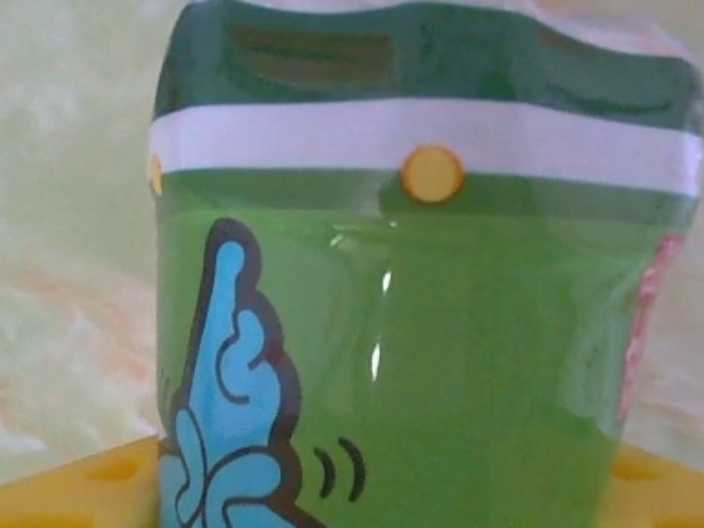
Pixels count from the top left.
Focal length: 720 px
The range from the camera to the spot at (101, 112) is 20.5 cm.
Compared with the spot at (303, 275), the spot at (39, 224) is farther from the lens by 13.9 cm.
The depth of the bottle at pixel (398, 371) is 6.0 cm.
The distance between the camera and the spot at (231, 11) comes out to 6.2 cm.
